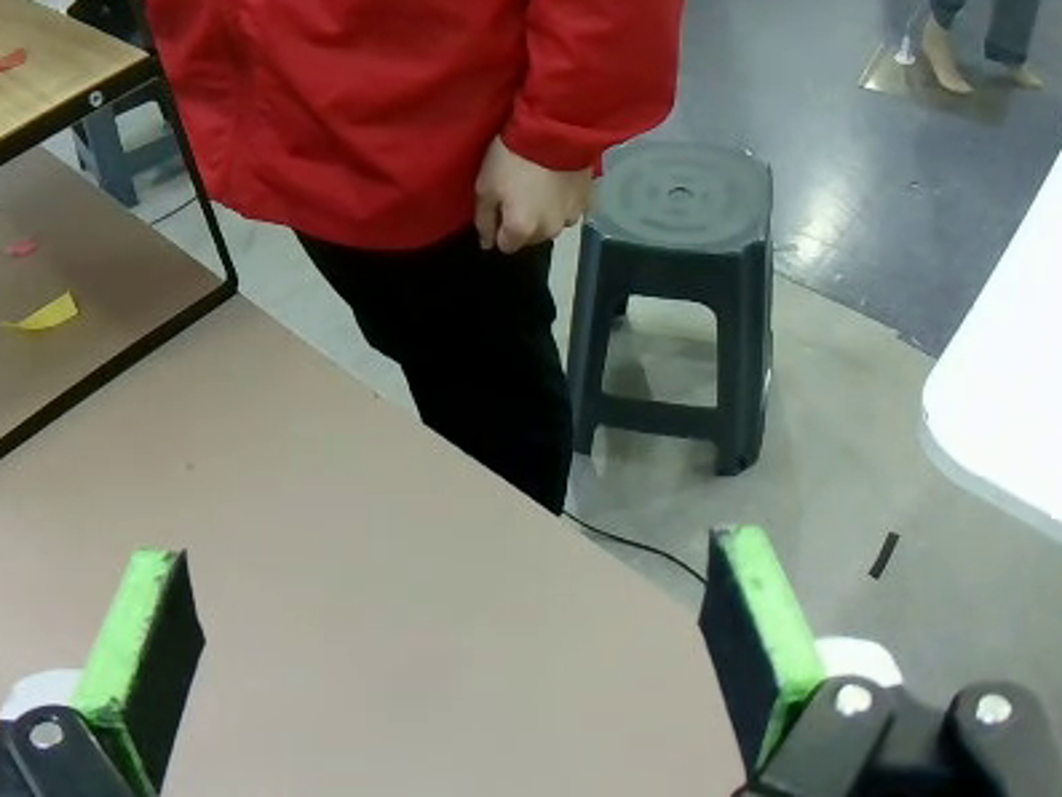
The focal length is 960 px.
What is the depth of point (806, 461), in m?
1.381
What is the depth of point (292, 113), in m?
0.653
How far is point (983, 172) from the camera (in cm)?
189.7
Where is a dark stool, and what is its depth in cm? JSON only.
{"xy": [680, 223], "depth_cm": 127.2}
